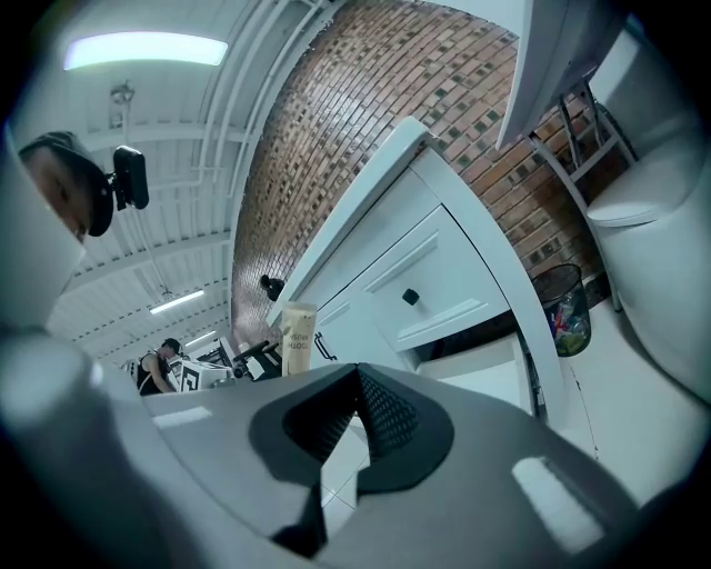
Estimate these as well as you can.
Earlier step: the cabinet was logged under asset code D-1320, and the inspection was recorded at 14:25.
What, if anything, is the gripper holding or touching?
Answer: The gripper does not appear to be holding anything between its fingers.
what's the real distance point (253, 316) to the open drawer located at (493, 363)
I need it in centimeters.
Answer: 333
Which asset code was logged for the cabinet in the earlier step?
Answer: Asset code D-1320
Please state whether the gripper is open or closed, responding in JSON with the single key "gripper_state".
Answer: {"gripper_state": "closed"}
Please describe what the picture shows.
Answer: The picture is a fisheye view past a gripper with black fingers, showing a white cabinet, a brick-patterned wall, a white toilet, a dark wastebasket and two people in a room with a white ceiling.
